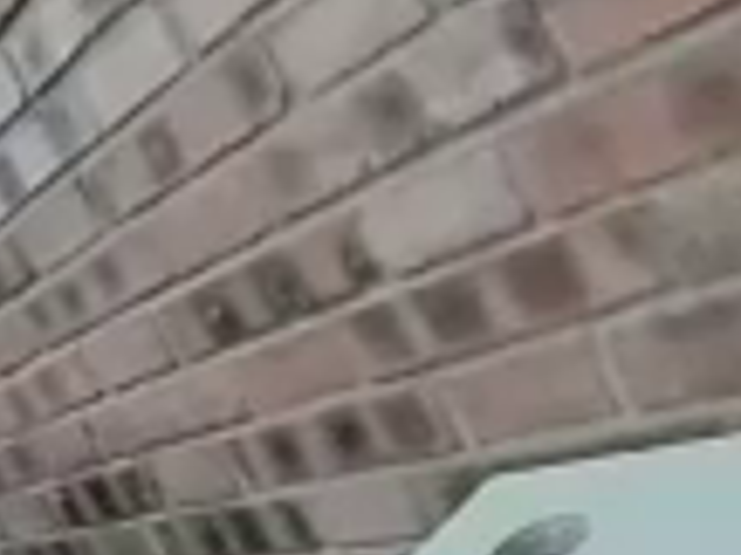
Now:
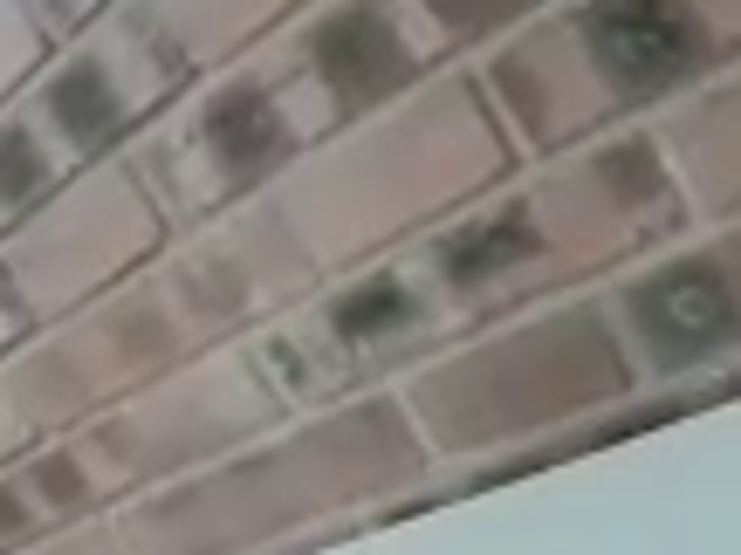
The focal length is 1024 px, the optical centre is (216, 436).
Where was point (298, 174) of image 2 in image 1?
out of view
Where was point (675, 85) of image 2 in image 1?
out of view
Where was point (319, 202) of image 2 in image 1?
out of view
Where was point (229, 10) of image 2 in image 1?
out of view
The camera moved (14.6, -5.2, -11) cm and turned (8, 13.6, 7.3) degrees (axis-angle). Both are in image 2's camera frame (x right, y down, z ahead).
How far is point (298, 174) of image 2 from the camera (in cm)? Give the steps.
In image 1: out of view, so can't triangulate
Estimated depth ~ 51.0 cm
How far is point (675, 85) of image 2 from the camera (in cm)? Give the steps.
In image 1: out of view, so can't triangulate
Estimated depth ~ 40.5 cm
